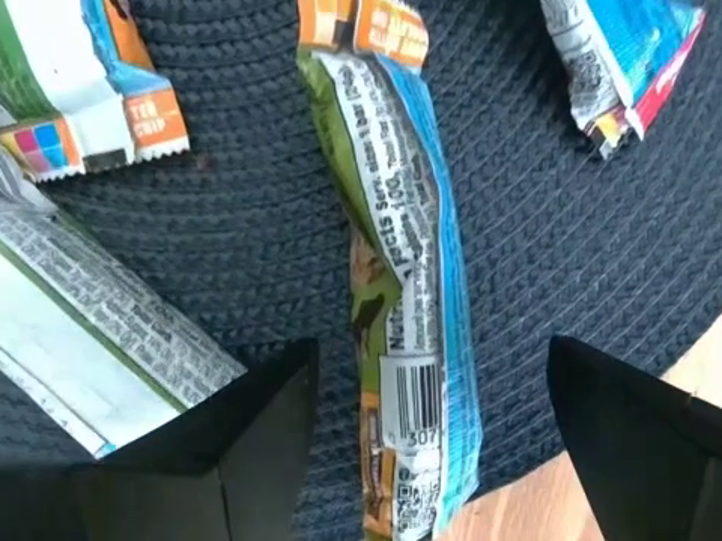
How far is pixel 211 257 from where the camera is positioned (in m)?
0.12

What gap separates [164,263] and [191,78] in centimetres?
4.5

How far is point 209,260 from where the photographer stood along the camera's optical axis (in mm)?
119

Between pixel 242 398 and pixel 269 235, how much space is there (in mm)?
53

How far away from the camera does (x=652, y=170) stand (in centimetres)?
12.4

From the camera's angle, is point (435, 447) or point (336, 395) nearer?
point (435, 447)

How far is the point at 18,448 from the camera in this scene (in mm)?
117

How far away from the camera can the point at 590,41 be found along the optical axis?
11.0 centimetres

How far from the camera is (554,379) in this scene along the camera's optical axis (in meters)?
0.10

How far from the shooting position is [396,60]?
0.354ft

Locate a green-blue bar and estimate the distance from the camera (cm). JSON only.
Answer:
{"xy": [408, 314], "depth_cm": 9.3}

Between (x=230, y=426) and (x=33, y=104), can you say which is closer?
(x=230, y=426)

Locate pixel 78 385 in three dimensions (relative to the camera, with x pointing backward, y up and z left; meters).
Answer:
(-0.097, -0.023, 0.055)

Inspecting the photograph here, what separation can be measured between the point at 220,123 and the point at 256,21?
0.088ft

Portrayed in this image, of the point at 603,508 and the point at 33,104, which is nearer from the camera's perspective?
the point at 603,508

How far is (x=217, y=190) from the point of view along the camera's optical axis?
0.12m

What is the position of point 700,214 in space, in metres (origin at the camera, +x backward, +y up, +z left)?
(-0.125, 0.015, -0.091)

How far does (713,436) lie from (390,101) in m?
0.08
